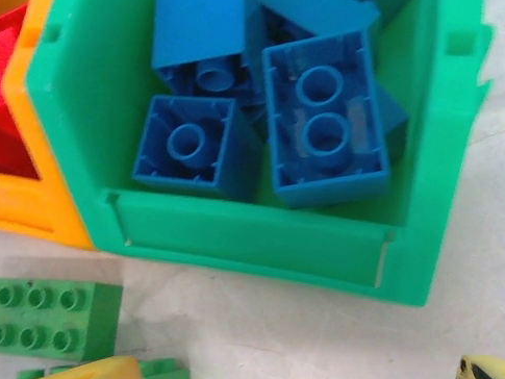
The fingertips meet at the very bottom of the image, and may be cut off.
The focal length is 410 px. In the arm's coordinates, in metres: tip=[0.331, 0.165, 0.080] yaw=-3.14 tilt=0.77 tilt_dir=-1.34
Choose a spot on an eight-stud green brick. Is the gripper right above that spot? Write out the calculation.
Eight-stud green brick: pixel (54, 320)
Where the gripper would land: (336, 363)
Error right in the picture ≈ -0.112 m
Error up in the picture ≈ 0.017 m
Picture right, in the arm's axes = (cos(yaw), sin(yaw)) = (cos(-3.14), sin(-3.14)) = (-1.000, -0.002)
Picture up, in the arm's axes = (-sin(yaw), cos(yaw)) = (0.002, -1.000)
Move = error right × picture right + error up × picture up = -0.112 × (-1.000, -0.002) + 0.017 × (0.002, -1.000) = (0.112, -0.017) m
Target = tip + move = (0.331, 0.165) + (0.112, -0.017) = (0.443, 0.148) m
Length of the move = √(0.112² + (-0.017)²) = 0.113 m
Lined up (within 0.02 m)? 0.113 ≥ 0.02, so no
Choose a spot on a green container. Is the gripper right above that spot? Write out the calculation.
Green container: pixel (92, 81)
Where the gripper would land: (336, 363)
Error right in the picture ≈ -0.063 m
Error up in the picture ≈ 0.086 m
Picture right, in the arm's axes = (cos(yaw), sin(yaw)) = (cos(-3.14), sin(-3.14)) = (-1.000, -0.002)
Picture up, in the arm's axes = (-sin(yaw), cos(yaw)) = (0.002, -1.000)
Move = error right × picture right + error up × picture up = -0.063 × (-1.000, -0.002) + 0.086 × (0.002, -1.000) = (0.063, -0.086) m
Target = tip + move = (0.331, 0.165) + (0.063, -0.086) = (0.394, 0.079) m
Length of the move = √(0.063² + (-0.086)²) = 0.107 m
Lined up (within 0.02 m)? 0.107 ≥ 0.02, so no
